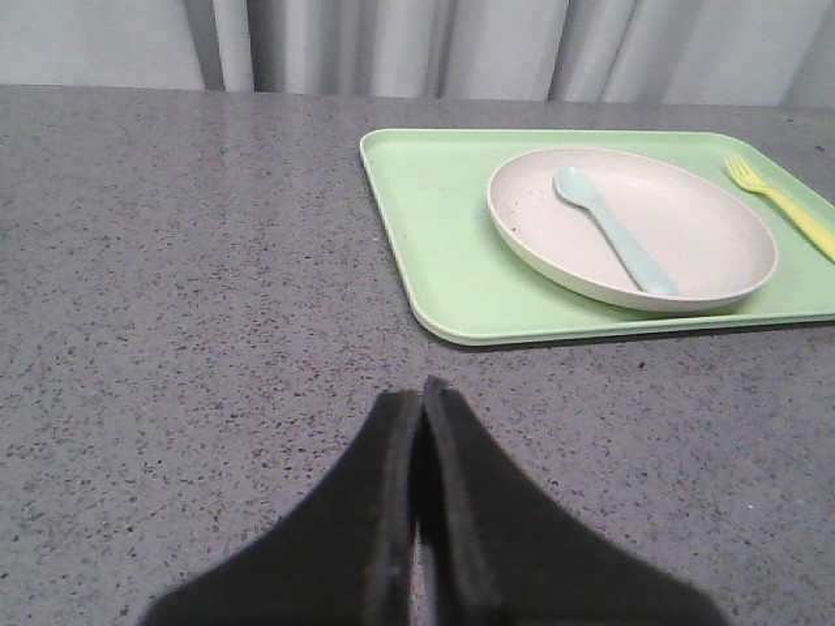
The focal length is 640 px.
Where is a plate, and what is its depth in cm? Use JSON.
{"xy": [714, 247], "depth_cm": 46.2}
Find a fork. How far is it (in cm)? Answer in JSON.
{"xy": [740, 170], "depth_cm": 58.2}
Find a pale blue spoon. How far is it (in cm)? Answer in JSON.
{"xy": [572, 183], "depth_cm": 50.4}
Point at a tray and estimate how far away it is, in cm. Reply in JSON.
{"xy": [471, 290], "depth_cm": 40.2}
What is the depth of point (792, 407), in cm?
35.4
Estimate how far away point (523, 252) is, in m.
0.402
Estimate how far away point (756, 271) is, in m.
0.424
